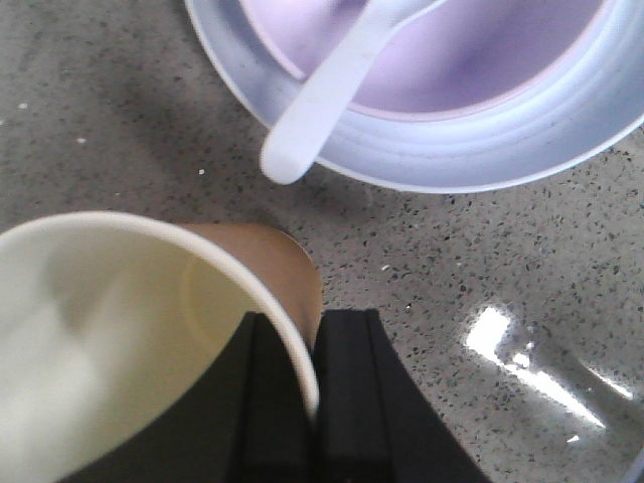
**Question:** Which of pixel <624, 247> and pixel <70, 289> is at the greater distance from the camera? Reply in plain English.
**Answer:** Comparing pixel <70, 289> and pixel <624, 247>, the more distant object is pixel <624, 247>.

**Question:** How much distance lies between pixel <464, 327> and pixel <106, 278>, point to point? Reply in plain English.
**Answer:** Measured point to point, pixel <464, 327> and pixel <106, 278> are 0.163 m apart.

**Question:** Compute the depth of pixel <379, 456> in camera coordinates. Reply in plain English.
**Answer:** Looking through the camera, pixel <379, 456> is about 0.069 m away.

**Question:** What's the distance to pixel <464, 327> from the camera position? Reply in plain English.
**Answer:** Relative to the camera, pixel <464, 327> sits at a depth of 0.238 m.

